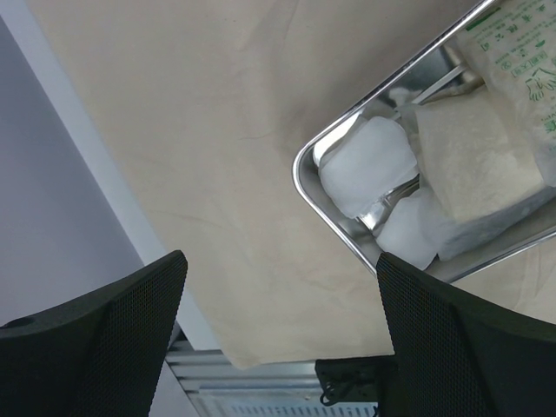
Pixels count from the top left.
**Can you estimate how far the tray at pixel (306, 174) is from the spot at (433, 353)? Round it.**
21 centimeters.

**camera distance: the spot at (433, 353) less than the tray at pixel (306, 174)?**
Yes.

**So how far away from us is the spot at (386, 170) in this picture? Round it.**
28 centimeters.

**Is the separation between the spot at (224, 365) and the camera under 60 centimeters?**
Yes.

